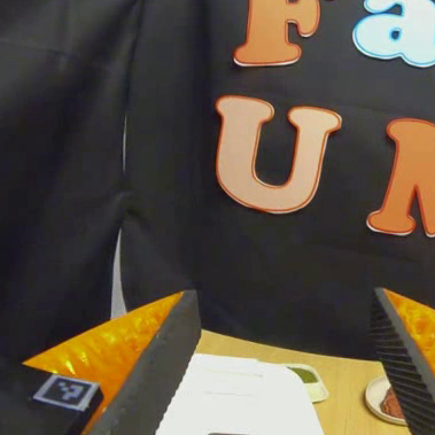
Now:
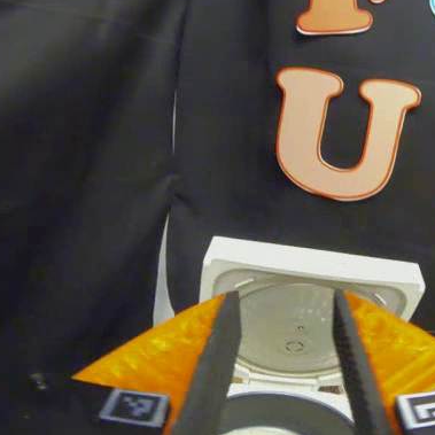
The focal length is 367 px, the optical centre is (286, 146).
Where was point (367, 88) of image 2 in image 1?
[295, 115]
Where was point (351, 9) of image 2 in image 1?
[283, 43]
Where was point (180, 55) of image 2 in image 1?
[130, 82]
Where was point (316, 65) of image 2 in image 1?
[250, 94]
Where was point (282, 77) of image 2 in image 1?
[221, 104]
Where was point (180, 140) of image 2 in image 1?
[130, 159]
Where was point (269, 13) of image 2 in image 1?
[210, 44]
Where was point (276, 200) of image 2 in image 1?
[217, 214]
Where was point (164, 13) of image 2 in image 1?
[116, 43]
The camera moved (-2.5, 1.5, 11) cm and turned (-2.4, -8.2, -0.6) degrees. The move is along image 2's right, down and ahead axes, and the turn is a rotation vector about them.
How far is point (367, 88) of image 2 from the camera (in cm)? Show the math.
Same point in image 1: (295, 115)
Lens distortion: too large to triangulate
Depth by eye: about 74.5 cm
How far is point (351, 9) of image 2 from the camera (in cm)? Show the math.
Same point in image 1: (283, 43)
Lens distortion: too large to triangulate
Depth by eye: about 75.3 cm
